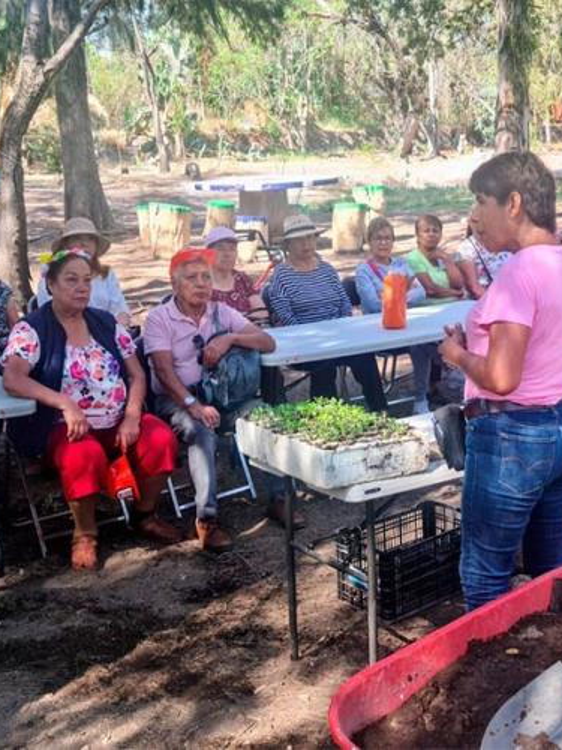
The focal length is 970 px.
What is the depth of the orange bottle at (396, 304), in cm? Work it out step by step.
Edges: (395, 272), (393, 330)
True size ~ 35.0 cm
Size in pixels = sqrt((395 - 393)**2 + (330 - 272)**2) = 58 px
Depth = focal length * true size / size in pixels = 970 * 35.0 / 58 = 585.3 cm
